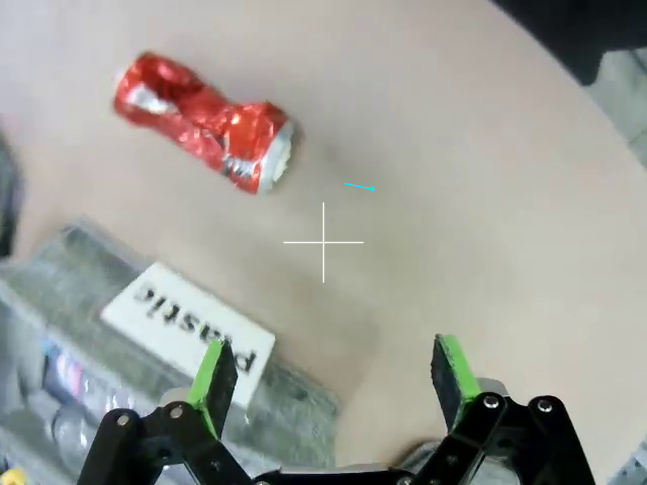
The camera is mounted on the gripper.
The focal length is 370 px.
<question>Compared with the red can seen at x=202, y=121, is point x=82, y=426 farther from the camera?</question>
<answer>yes</answer>
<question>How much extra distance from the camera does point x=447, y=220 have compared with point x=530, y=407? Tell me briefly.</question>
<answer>Just about 17.3 centimetres.</answer>
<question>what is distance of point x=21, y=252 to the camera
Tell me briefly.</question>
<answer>Looks like 26.8 centimetres.</answer>
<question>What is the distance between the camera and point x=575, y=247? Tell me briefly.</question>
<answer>Estimated at 26.3 centimetres.</answer>
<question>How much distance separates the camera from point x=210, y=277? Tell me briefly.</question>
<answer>Roughly 27.0 centimetres from the viewpoint.</answer>
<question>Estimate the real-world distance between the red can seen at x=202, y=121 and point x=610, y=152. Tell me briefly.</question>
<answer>32.9 centimetres</answer>
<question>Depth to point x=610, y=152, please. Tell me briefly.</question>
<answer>Point x=610, y=152 sits about 24.7 centimetres away.</answer>
